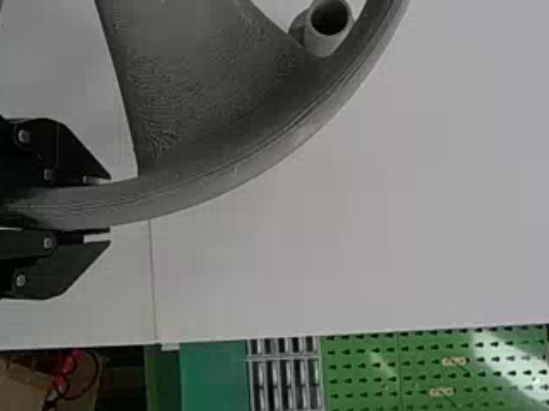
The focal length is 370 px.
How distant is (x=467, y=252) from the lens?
41.0cm

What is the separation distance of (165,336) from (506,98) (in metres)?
0.460

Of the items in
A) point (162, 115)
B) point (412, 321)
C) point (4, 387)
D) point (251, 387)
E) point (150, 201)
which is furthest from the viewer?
point (251, 387)

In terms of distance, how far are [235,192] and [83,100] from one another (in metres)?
0.210

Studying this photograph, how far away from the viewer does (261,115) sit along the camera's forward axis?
0.433 ft

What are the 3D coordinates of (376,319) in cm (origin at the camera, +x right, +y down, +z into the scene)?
(11.1, 12.5, 40.8)

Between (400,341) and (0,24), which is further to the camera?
(400,341)

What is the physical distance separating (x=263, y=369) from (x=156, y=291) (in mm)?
810

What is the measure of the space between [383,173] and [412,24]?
0.559ft

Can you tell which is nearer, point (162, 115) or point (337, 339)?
point (162, 115)

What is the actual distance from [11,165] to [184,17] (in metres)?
0.084

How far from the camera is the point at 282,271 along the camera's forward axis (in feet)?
1.348

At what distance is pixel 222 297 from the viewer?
41.0cm

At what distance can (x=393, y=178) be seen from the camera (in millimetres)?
413

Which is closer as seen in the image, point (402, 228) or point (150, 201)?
point (150, 201)

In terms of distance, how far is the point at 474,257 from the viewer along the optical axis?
0.409 meters

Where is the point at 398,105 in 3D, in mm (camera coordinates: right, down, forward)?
(137, -111, 416)

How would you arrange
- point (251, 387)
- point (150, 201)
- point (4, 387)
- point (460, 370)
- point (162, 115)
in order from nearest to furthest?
point (150, 201)
point (162, 115)
point (4, 387)
point (251, 387)
point (460, 370)

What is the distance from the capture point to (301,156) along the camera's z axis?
1.363 feet

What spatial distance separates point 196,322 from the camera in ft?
1.340

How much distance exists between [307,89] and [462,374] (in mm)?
1439

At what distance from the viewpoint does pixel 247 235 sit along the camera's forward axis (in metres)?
0.413

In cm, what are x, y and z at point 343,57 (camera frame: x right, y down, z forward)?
(2.4, -5.2, 13.0)
